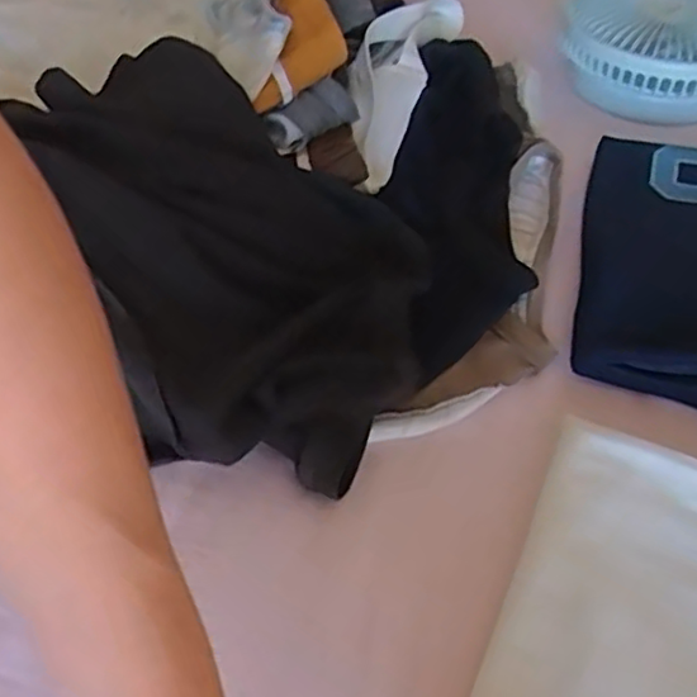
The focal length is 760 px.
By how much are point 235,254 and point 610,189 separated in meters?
0.306

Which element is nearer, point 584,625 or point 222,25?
point 584,625

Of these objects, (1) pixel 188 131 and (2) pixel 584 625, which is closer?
(2) pixel 584 625

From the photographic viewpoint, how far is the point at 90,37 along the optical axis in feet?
2.321

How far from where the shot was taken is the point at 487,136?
0.597 meters

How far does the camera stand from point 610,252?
542 mm

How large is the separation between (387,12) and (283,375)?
367mm

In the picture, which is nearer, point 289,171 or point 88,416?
point 88,416

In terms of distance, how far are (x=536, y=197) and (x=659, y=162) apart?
98 millimetres

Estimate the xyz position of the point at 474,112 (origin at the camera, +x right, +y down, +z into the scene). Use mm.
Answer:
(101, -189, 602)

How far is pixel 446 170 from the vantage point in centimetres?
57.8

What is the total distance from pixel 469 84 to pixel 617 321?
0.824 ft

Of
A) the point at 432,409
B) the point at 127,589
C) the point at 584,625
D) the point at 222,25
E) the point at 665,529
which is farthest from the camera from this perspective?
the point at 222,25

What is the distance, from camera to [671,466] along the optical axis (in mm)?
427

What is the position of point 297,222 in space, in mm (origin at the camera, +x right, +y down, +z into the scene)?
(-33, -81, 489)

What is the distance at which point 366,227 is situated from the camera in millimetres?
500

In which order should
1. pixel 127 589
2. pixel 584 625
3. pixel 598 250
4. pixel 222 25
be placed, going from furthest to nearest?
pixel 222 25 > pixel 598 250 > pixel 584 625 > pixel 127 589

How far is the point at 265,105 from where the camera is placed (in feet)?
1.708

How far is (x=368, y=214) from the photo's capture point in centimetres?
50.5

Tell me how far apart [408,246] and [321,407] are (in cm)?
13.4

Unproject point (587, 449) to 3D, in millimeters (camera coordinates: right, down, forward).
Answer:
(138, 57, 438)

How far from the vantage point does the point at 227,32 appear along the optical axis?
583 millimetres

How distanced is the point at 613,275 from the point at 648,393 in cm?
9.3
